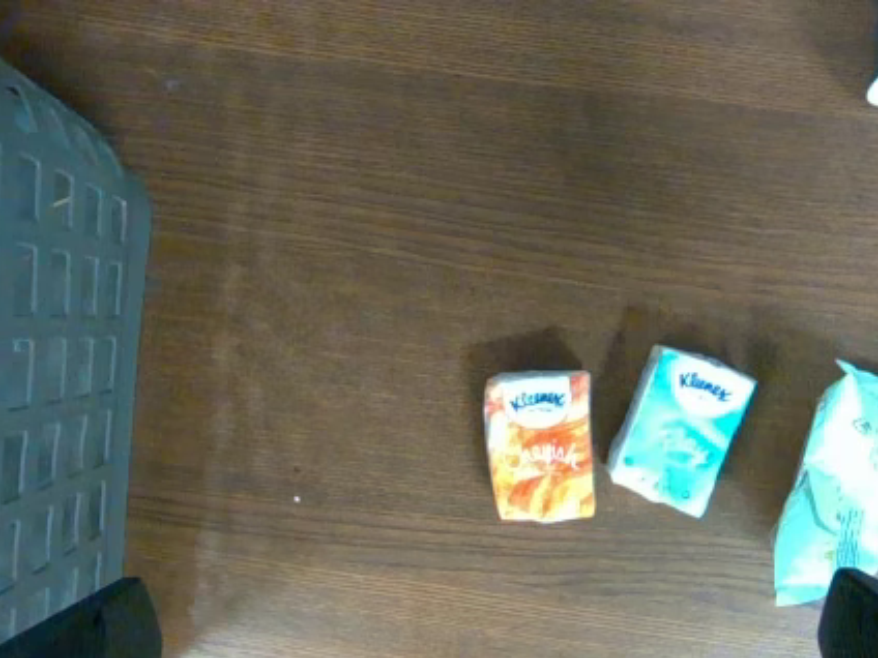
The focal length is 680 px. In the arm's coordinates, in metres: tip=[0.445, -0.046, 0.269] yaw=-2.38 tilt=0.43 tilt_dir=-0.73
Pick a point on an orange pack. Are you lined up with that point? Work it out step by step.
Orange pack: pixel (537, 402)
Spot straight below the gripper: (512, 428)
Error right in the image ~ 0.012 m
Error up in the image ~ 0.013 m
Image right, in the arm's axes = (cos(yaw), sin(yaw)) = (cos(-2.38), sin(-2.38)) = (-0.724, -0.690)
Image up, in the arm's axes = (-sin(yaw), cos(yaw)) = (0.690, -0.724)
Move = error right * image right + error up * image up = 0.012 * (-0.724, -0.690) + 0.013 * (0.690, -0.724) = (0.000, -0.018) m
Goal = tip + move = (0.445, -0.046) + (0.000, -0.018) = (0.445, -0.064) m
Length of the move = sqrt(0.000**2 + (-0.018)**2) = 0.018 m
Lined up (within 0.02 m)? 0.018 < 0.02, so yes
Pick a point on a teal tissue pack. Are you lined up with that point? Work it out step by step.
Teal tissue pack: pixel (692, 396)
Spot straight below the gripper: (512, 428)
Error right in the image ~ 0.091 m
Error up in the image ~ 0.017 m
Image right, in the arm's axes = (cos(yaw), sin(yaw)) = (cos(-2.38), sin(-2.38)) = (-0.724, -0.690)
Image up, in the arm's axes = (-sin(yaw), cos(yaw)) = (0.690, -0.724)
Move = error right * image right + error up * image up = 0.091 * (-0.724, -0.690) + 0.017 * (0.690, -0.724) = (-0.054, -0.075) m
Goal = tip + move = (0.445, -0.046) + (-0.054, -0.075) = (0.391, -0.121) m
Length of the move = sqrt((-0.054)**2 + (-0.075)**2) = 0.092 m
Lined up (within 0.02 m)? 0.092 >= 0.02, so no
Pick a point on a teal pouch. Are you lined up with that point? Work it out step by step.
Teal pouch: pixel (850, 499)
Spot straight below the gripper: (512, 428)
Error right in the image ~ 0.165 m
Error up in the image ~ -0.031 m
Image right, in the arm's axes = (cos(yaw), sin(yaw)) = (cos(-2.38), sin(-2.38)) = (-0.724, -0.690)
Image up, in the arm's axes = (-sin(yaw), cos(yaw)) = (0.690, -0.724)
Move = error right * image right + error up * image up = 0.165 * (-0.724, -0.690) + (-0.031) * (0.690, -0.724) = (-0.141, -0.091) m
Goal = tip + move = (0.445, -0.046) + (-0.141, -0.091) = (0.304, -0.137) m
Length of the move = sqrt((-0.141)**2 + (-0.091)**2) = 0.168 m
Lined up (within 0.02 m)? 0.168 >= 0.02, so no
